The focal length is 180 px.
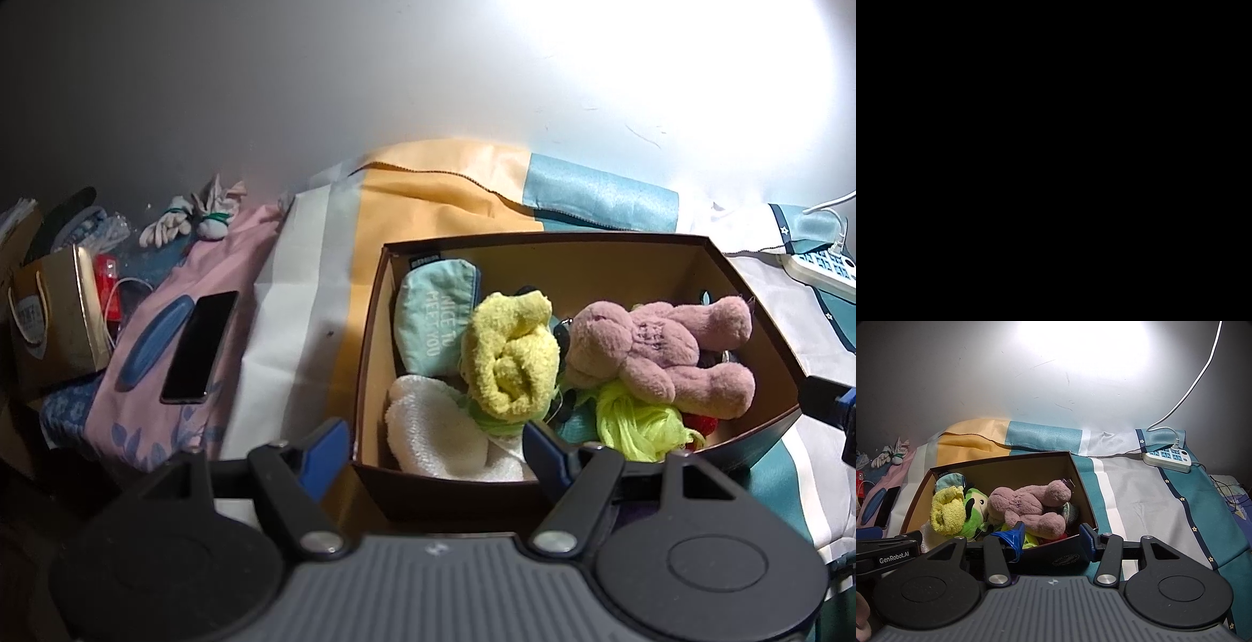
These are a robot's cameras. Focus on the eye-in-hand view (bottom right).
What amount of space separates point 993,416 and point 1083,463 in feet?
1.104

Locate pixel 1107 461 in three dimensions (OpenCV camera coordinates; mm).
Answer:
(156, -58, 527)

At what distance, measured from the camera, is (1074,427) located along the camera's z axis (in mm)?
595

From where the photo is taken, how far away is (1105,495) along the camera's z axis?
0.428m

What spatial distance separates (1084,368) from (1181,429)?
0.435 metres

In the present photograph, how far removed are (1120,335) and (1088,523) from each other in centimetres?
53.3

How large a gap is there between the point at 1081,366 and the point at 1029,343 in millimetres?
170

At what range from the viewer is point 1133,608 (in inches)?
1.63

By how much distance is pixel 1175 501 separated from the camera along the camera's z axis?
0.393 m

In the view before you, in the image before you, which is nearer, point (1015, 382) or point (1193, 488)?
point (1193, 488)

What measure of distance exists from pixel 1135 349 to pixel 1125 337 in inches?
1.91

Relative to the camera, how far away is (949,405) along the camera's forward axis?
52.8cm

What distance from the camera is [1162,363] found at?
434 millimetres

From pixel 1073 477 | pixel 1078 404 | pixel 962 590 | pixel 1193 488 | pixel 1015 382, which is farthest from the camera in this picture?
pixel 1078 404

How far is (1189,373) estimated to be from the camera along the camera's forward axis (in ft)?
1.431

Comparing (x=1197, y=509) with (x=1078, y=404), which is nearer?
(x=1197, y=509)

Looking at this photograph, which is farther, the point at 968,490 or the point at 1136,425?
the point at 1136,425

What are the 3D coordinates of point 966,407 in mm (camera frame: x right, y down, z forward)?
(-297, -249, 540)

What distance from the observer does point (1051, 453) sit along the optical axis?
0.384m

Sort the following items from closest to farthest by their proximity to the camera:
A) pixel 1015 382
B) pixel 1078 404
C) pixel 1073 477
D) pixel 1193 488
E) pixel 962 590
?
pixel 962 590 → pixel 1073 477 → pixel 1193 488 → pixel 1015 382 → pixel 1078 404

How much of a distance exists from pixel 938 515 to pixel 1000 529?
12.6 cm

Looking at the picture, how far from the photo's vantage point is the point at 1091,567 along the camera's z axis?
0.969 feet

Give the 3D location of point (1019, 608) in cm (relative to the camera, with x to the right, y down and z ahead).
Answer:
(-1.0, 3.7, 4.3)
